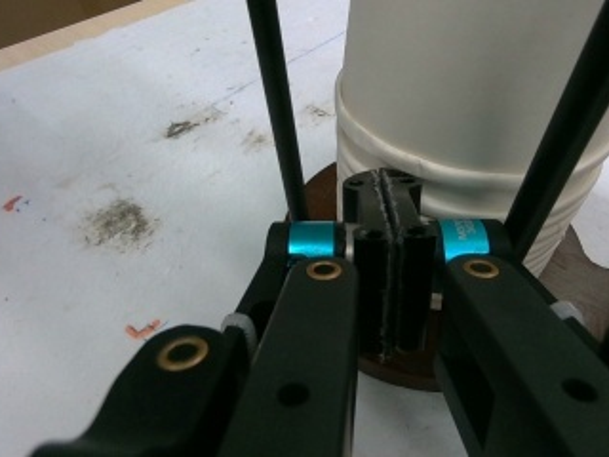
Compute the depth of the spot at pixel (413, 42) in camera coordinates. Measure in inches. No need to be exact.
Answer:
3 inches
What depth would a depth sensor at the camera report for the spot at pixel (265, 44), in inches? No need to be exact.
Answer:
4 inches
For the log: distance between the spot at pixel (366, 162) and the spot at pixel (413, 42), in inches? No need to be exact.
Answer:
1 inch
